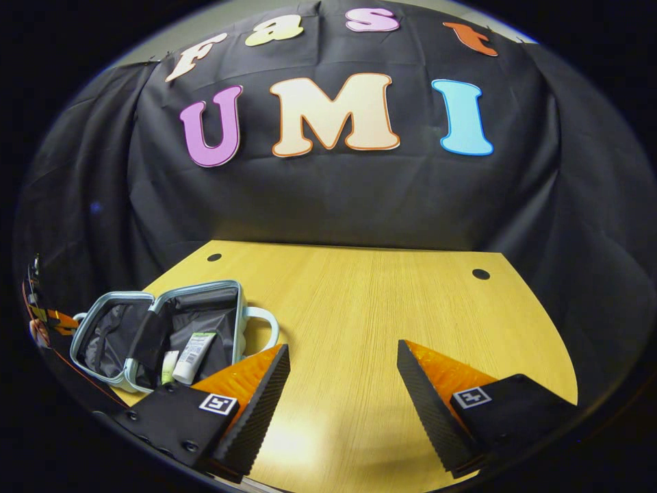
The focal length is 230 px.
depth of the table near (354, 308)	45.4 centimeters.
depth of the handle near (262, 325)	41.3 centimeters.
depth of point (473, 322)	36.3 centimeters.
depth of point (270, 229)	73.8 centimeters.
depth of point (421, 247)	66.1 centimeters.
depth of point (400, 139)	52.2 centimeters.
